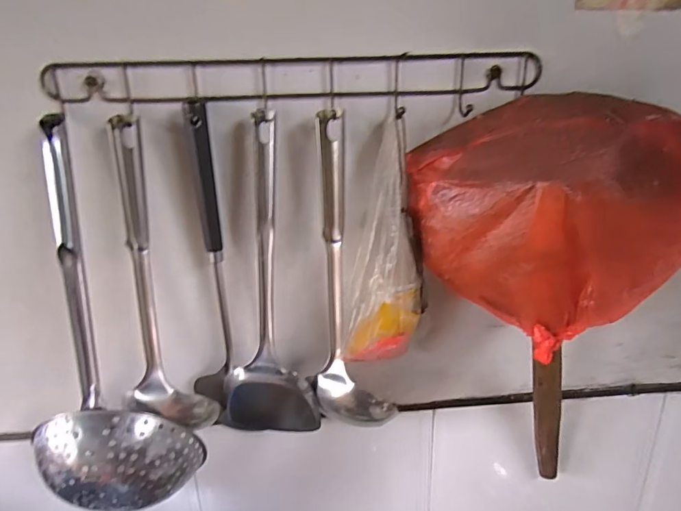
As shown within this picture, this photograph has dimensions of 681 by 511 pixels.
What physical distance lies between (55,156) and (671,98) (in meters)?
0.593

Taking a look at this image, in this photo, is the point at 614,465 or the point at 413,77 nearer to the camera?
the point at 413,77

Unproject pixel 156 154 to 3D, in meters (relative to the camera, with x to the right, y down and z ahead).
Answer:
(-0.177, -0.097, 0.430)

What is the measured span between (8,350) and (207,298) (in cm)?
23.1

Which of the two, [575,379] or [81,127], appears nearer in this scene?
[81,127]

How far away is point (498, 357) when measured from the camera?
1.741ft

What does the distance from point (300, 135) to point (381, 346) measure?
0.226 m

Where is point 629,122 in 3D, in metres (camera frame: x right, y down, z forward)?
(0.232, -0.107, 0.358)

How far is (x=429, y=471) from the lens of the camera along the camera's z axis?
57.1 centimetres

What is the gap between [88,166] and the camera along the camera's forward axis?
42.9cm

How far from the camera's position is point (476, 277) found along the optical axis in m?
0.430

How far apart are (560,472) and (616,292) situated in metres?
0.307

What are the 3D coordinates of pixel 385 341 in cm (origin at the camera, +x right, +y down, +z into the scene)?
(4.5, 8.7, 45.0)

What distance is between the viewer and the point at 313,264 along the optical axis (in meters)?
0.483

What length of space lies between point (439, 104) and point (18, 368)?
0.542 meters

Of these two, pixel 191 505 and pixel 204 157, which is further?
pixel 191 505

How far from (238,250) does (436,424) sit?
319 mm

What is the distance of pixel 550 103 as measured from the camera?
397 mm

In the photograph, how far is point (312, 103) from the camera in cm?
42.9

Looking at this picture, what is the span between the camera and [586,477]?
0.572 meters

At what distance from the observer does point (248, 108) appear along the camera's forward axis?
426 millimetres
